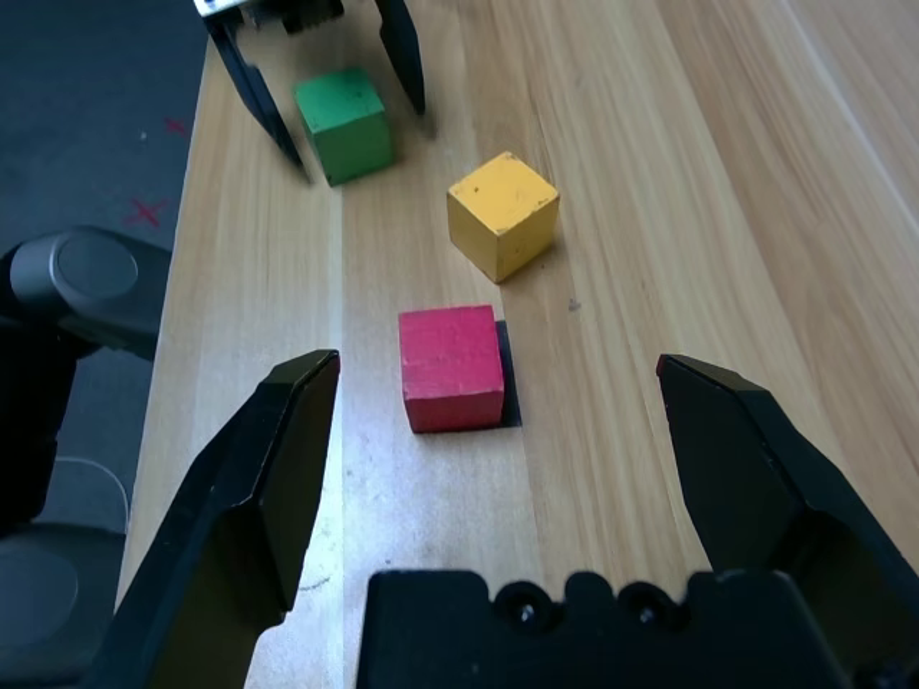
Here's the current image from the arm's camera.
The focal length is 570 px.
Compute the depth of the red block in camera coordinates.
Approximately 22.7 cm.
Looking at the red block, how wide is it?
4.0 cm or so.
